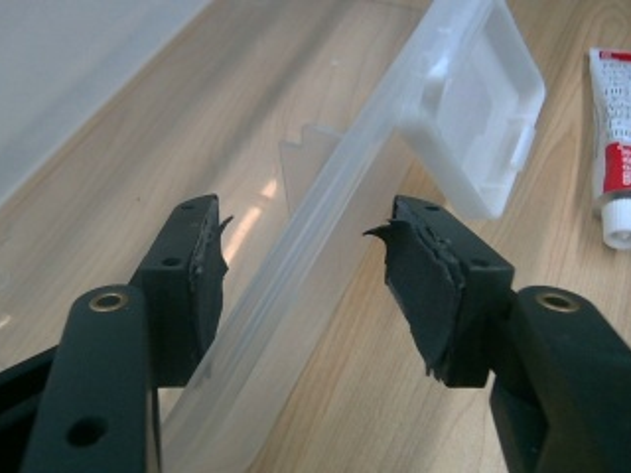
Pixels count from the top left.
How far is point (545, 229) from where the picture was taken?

Depth: 201mm.

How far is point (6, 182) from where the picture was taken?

Depth: 223mm.

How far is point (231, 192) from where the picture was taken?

Depth: 216mm.

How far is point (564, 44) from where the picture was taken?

Depth: 267mm.

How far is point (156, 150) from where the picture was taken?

Depth: 232mm.

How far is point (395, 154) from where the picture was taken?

Depth: 226mm.

